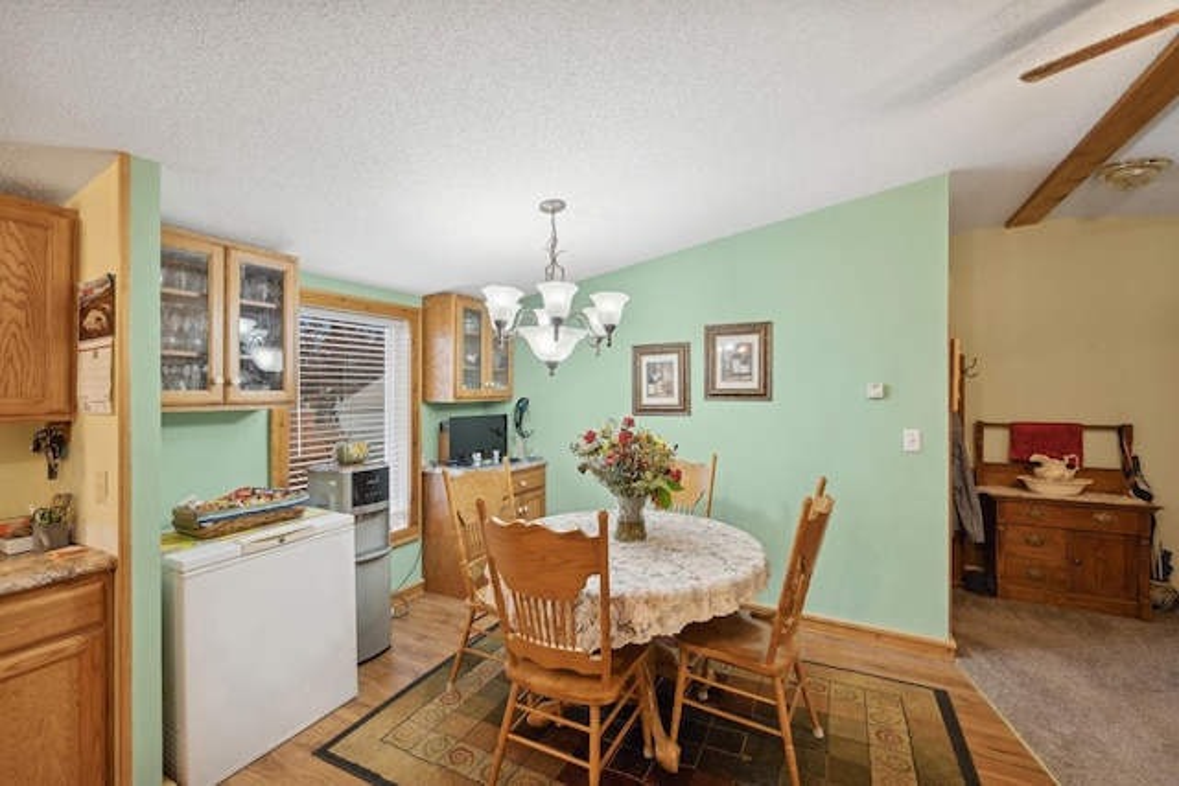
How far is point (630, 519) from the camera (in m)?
2.381
